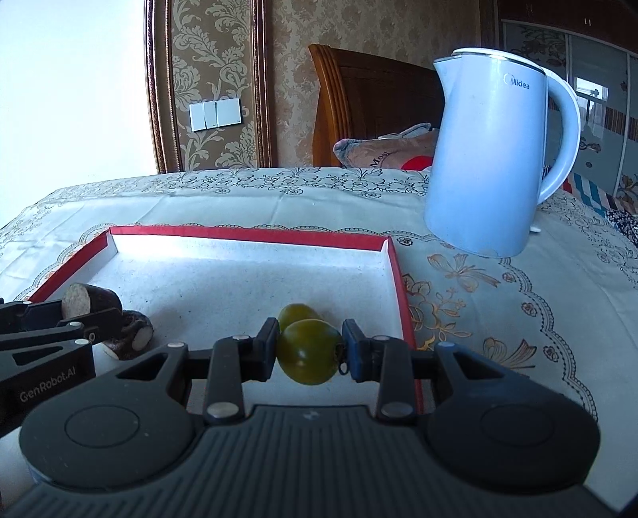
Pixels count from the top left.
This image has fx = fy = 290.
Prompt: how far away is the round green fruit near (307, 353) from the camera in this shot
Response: Roughly 118 mm.

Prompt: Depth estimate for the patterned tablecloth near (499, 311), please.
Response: Maybe 220 mm.

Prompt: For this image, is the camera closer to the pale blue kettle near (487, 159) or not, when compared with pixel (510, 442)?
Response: No.

